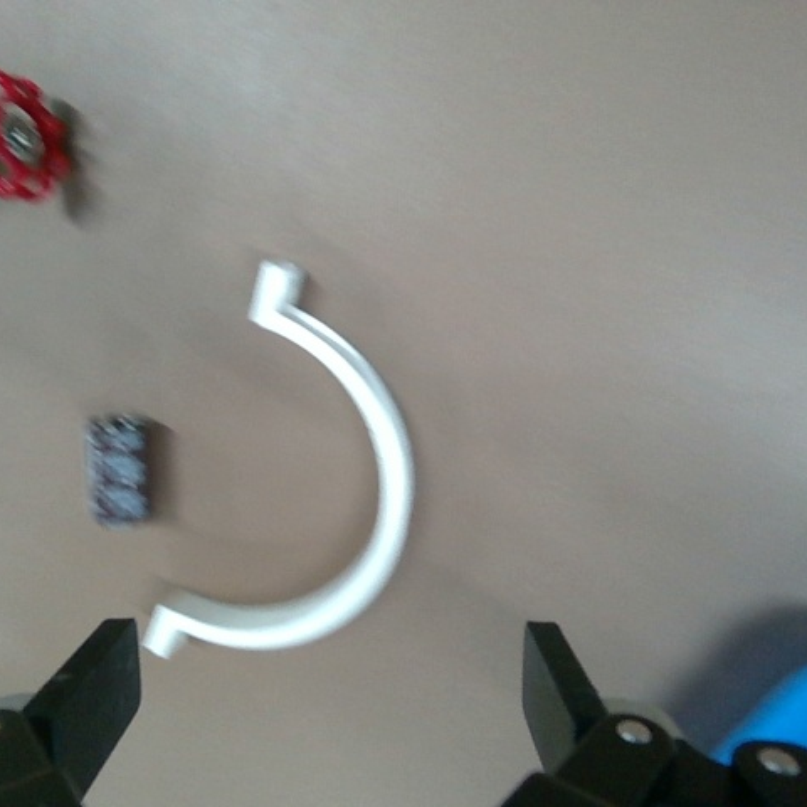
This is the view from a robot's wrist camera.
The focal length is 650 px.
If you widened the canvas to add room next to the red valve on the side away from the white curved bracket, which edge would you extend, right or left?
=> left
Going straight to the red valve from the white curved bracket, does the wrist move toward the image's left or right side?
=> left
